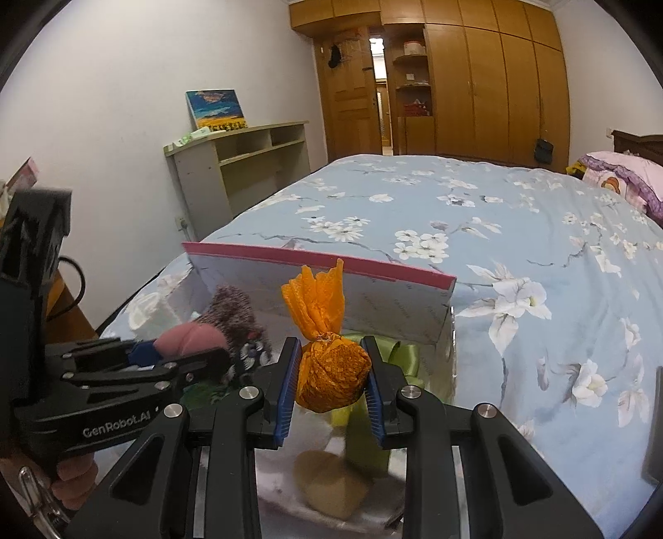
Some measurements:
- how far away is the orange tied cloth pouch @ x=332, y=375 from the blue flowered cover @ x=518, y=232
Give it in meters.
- I get 0.475 meters.
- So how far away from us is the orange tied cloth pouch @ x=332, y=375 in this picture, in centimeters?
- 9.3 centimeters, roughly.
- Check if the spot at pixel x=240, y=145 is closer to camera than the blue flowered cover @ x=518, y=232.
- Nope.
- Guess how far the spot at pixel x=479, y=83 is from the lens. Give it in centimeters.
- 166.7 centimeters or so.
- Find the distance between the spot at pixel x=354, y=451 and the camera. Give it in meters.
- 0.110 meters.
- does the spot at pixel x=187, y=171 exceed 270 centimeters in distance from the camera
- Nope.
